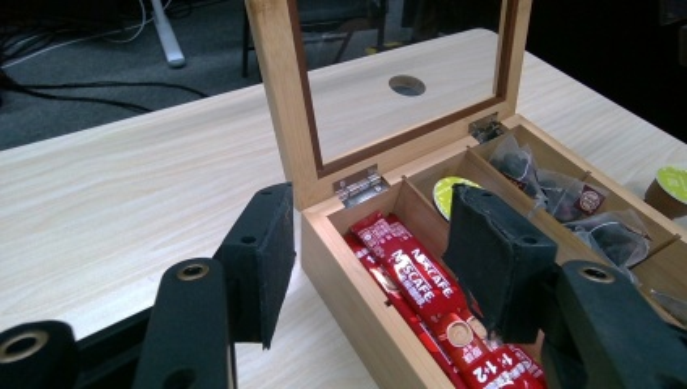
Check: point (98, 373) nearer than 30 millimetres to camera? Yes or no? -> no
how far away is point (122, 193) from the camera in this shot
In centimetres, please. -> 31.5 centimetres
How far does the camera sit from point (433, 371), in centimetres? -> 17.3 centimetres
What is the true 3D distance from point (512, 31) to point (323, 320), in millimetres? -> 270 millimetres
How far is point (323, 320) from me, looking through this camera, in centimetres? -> 26.0 centimetres
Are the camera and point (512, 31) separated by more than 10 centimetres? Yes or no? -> yes
